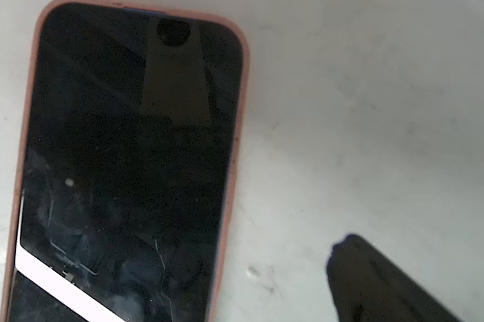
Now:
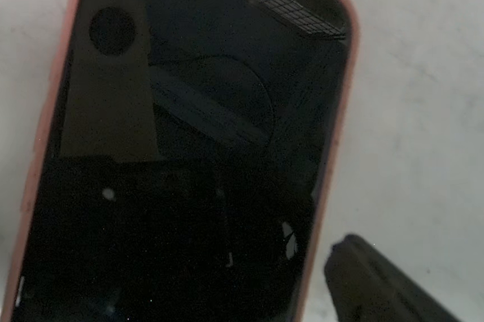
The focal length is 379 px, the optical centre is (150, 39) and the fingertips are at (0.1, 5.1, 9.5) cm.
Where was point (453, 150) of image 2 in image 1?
[392, 169]
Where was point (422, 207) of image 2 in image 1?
[362, 214]
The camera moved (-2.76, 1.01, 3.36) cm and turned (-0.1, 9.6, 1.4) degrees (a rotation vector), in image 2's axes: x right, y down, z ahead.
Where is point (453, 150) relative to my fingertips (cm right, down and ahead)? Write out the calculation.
Same point in image 1: (392, 169)
Lens distortion: small
With the camera's turn undone = (392, 169) rotated by (0.1, -9.6, -1.4) degrees = (313, 153)
Disparity in x = 313 - 453 = -140 px
Pixels from centre = 313 - 150 = 163 px
Depth = (focal length * move right - pixels from centre * move ahead) / disparity = (379 * (-2.76) - 163 * 3.36) / (-140) = (-1046.04 - 547.68) / (-140) = -1593.72 / (-140) = 11.4 cm
Right of the camera ~ 9.1 cm
Down from the camera ~ 3.1 cm
Offset = (right, down, depth) - fingertips = (9.1, 3.1, 11.4) - (0.1, 5.1, 9.5) = (9.0, -2.0, 1.9) cm
Between the fingers? no
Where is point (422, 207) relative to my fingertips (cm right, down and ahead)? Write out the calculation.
Same point in image 1: (362, 214)
Lens distortion: small
With the camera's turn undone = (362, 214) rotated by (0.1, -9.6, -1.4) degrees = (289, 196)
Disparity in x = 289 - 422 = -133 px
Pixels from centre = 289 - 150 = 139 px
Depth = (focal length * move right - pixels from centre * move ahead) / disparity = (379 * (-2.76) - 139 * 3.36) / (-133) = (-1046.04 - 467.04) / (-133) = -1513.08 / (-133) = 11.4 cm
Right of the camera ~ 8.2 cm
Down from the camera ~ 4.7 cm
Offset = (right, down, depth) - fingertips = (8.2, 4.7, 11.4) - (0.1, 5.1, 9.5) = (8.1, -0.4, 1.9) cm
Between the fingers? no
